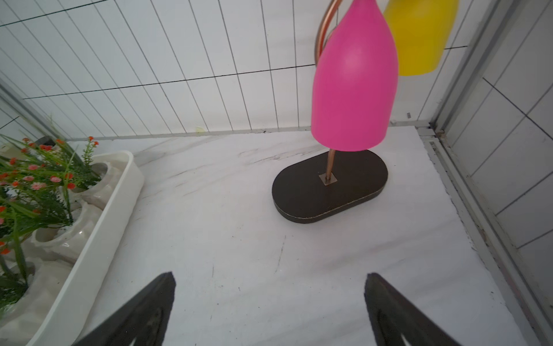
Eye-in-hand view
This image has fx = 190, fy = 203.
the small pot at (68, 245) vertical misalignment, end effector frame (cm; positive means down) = 15
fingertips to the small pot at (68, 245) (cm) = 39
